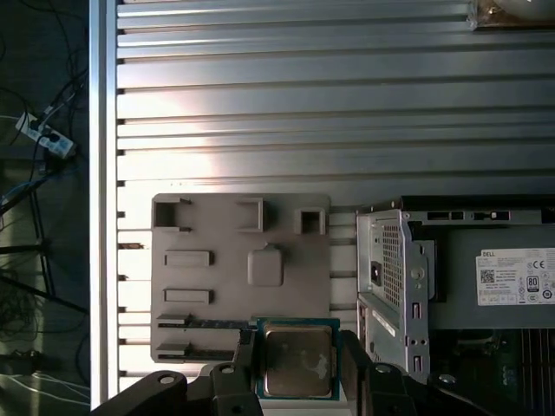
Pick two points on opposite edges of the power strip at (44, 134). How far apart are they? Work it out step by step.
Actual span ≈ 24.4 cm
Edges: (19, 118), (73, 154)
Apparent span = √((73 - 19)² + (154 - 118)²) = 65 px
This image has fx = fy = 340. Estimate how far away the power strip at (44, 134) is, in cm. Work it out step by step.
Distance from the camera = focal length · actual span / apparent span = 340 · 24.4 / 65 = 127.6 cm
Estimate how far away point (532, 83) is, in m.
0.421
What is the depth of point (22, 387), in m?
1.285
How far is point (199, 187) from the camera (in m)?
0.431
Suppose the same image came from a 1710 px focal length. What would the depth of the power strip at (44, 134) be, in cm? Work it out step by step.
Distance from the camera = focal length · actual span / apparent span = 1710 · 24.4 / 65 = 641.9 cm
